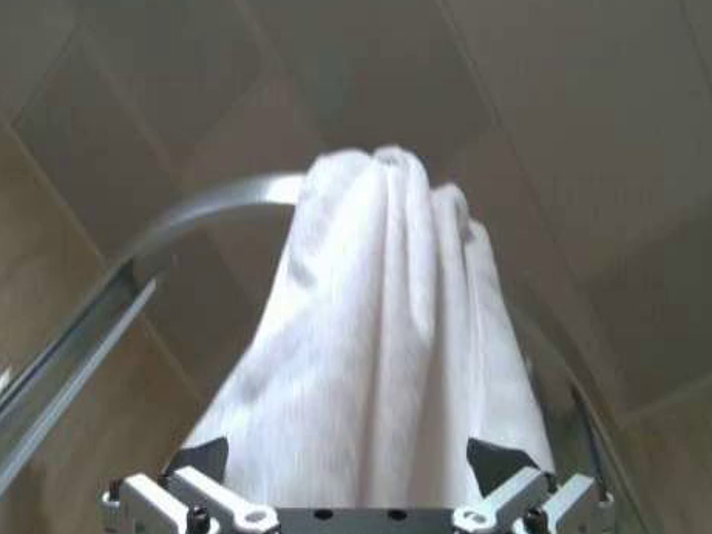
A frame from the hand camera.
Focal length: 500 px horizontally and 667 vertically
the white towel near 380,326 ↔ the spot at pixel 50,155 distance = 1.097 meters
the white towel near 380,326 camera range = 0.313 meters
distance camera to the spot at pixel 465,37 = 0.904 meters
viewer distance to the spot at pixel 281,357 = 0.272 meters
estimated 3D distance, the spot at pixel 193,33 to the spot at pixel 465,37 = 0.513 meters
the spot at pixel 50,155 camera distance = 1.112 meters
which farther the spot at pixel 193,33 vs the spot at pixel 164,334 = the spot at pixel 164,334
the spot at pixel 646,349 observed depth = 1.053 meters
